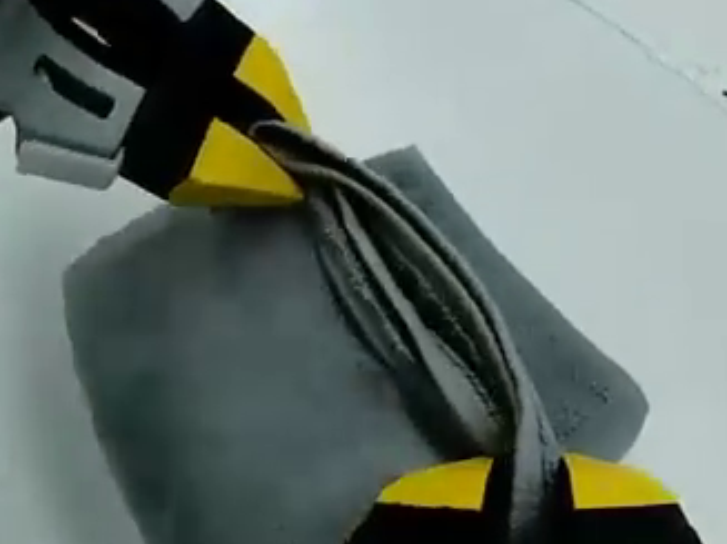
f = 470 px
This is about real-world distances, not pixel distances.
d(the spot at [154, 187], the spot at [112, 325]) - 7cm
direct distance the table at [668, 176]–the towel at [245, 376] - 24cm
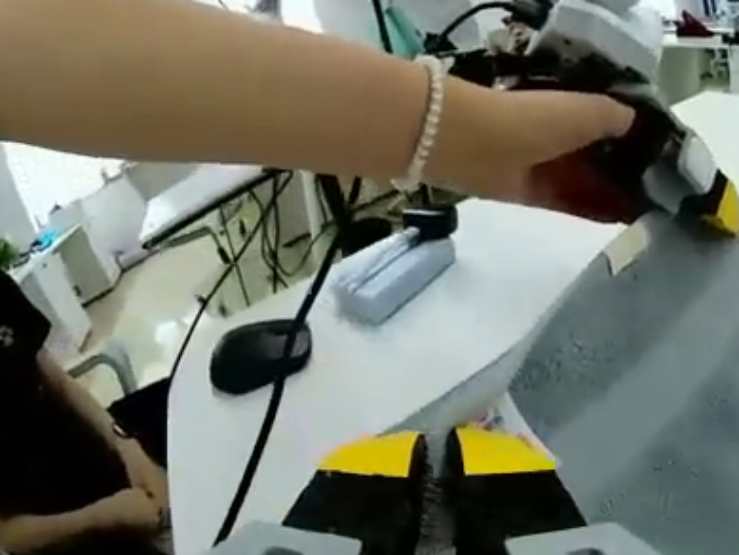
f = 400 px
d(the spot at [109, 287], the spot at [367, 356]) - 422cm
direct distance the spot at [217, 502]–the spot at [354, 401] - 12cm
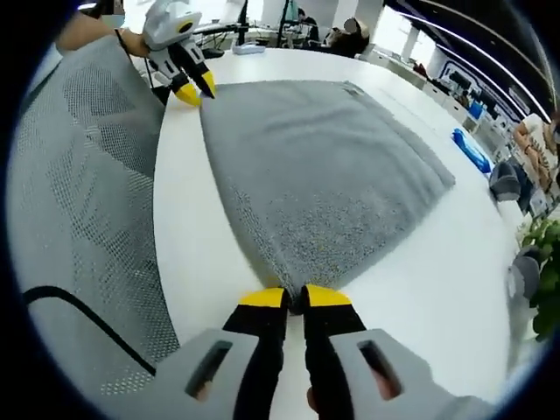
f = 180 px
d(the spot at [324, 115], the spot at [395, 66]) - 342cm
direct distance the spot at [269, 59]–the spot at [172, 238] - 57cm
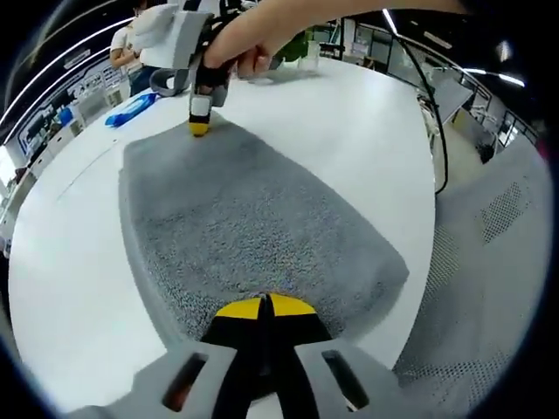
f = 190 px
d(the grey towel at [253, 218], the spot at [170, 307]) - 9cm
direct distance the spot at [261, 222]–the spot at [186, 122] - 25cm
